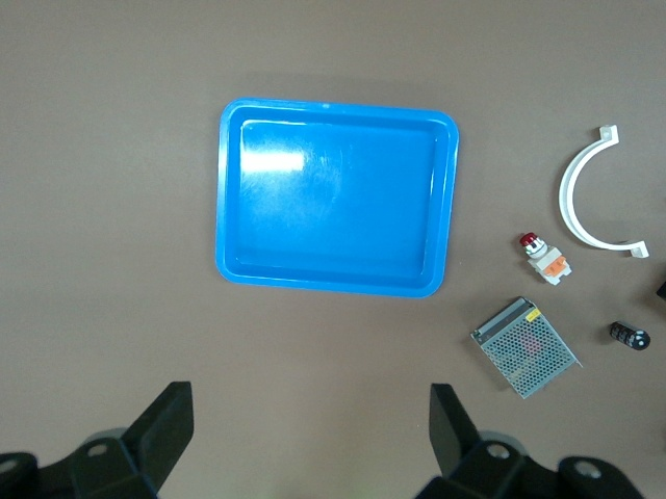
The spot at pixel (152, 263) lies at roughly 0.622 metres from the camera.
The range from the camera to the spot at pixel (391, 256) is 0.611 metres.
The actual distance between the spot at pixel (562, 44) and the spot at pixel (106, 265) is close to 0.748 metres.
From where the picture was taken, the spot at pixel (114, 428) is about 0.665 metres away.
